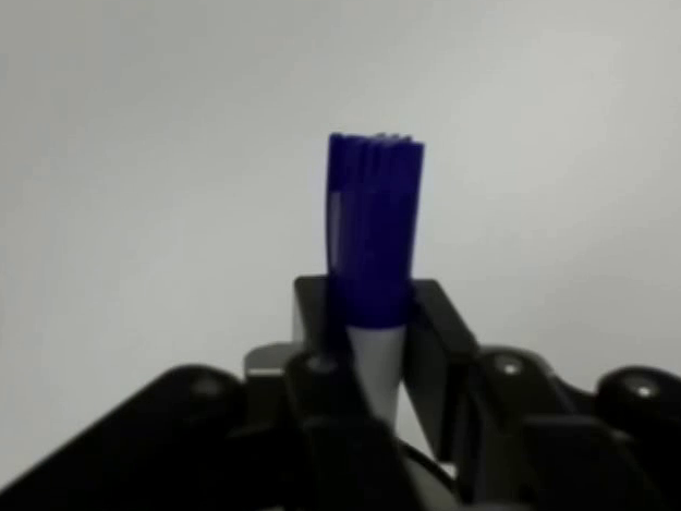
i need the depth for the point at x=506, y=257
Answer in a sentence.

Looking through the camera, the point at x=506, y=257 is about 0.333 m away.

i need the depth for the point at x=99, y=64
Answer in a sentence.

Looking through the camera, the point at x=99, y=64 is about 0.322 m away.

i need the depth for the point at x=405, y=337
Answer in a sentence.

Looking through the camera, the point at x=405, y=337 is about 0.165 m away.

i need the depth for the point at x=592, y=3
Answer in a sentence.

Looking through the camera, the point at x=592, y=3 is about 0.391 m away.

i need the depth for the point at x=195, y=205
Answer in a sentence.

Looking through the camera, the point at x=195, y=205 is about 0.310 m away.

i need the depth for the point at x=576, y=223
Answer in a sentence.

Looking through the camera, the point at x=576, y=223 is about 0.347 m away.

